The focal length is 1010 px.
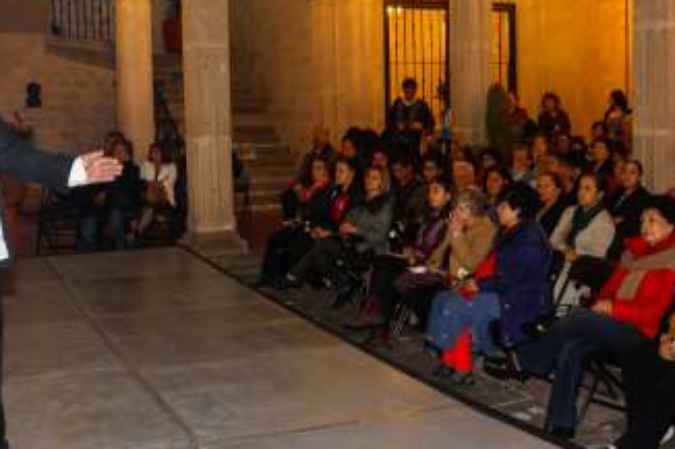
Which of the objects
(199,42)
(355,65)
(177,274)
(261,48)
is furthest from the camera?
(261,48)

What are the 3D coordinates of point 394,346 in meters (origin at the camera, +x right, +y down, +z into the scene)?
(0.35, 0.75, 6.22)

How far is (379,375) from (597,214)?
1988 mm

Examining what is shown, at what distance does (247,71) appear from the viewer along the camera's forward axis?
18.0 metres

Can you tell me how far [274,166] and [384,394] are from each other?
11.2 m

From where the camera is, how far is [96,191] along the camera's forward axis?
9.96m

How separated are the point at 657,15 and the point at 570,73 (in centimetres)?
701

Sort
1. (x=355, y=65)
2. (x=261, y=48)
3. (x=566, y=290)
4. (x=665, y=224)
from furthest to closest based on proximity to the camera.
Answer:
1. (x=261, y=48)
2. (x=355, y=65)
3. (x=566, y=290)
4. (x=665, y=224)

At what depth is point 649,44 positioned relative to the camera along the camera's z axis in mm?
7967

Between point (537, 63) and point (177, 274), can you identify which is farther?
point (537, 63)

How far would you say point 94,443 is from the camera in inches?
151

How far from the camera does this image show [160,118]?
15832 mm

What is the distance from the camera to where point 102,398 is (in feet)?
14.6

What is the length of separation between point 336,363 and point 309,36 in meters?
10.9

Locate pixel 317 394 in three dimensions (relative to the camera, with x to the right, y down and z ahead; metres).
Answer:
(-0.08, 0.74, 4.42)

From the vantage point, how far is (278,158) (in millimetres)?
15718

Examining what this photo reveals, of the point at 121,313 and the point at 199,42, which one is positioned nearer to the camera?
the point at 121,313

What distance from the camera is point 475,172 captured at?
8.62 metres

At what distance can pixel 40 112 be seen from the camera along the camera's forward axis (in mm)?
15934

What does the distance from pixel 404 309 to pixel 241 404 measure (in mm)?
2295

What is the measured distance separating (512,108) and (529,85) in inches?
168

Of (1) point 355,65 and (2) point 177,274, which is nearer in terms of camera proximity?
(2) point 177,274

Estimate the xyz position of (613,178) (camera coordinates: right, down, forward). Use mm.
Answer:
(2121, -350, 7701)
